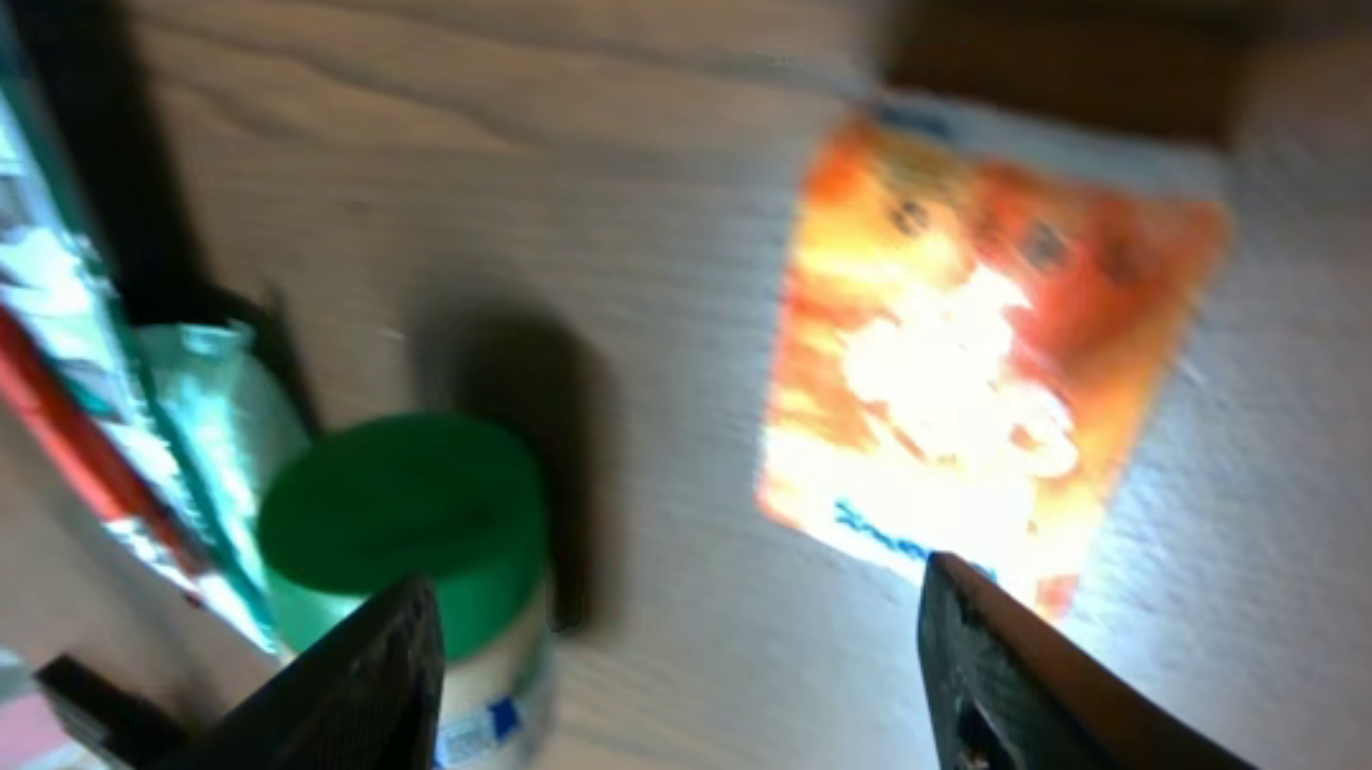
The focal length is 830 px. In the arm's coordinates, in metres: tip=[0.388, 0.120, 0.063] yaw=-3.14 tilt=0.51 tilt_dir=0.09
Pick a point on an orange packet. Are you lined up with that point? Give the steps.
Orange packet: at (995, 279)
Where the gripper would land: (808, 432)
Error right in the picture ≈ 0.023 m
Error up in the picture ≈ 0.033 m
Picture right, in the arm's axes = (cos(yaw), sin(yaw)) = (cos(-3.14), sin(-3.14)) = (-1.000, -0.002)
Picture up, in the arm's axes = (-sin(yaw), cos(yaw)) = (0.002, -1.000)
Move = error right × picture right + error up × picture up = 0.023 × (-1.000, -0.002) + 0.033 × (0.002, -1.000) = (-0.023, -0.033) m
Target = tip + move = (0.388, 0.120) + (-0.023, -0.033) = (0.365, 0.087) m
Distance to move = √((-0.023)² + (-0.033)²) = 0.040 m
Lined up (within 0.02 m)? 0.040 ≥ 0.02, so no
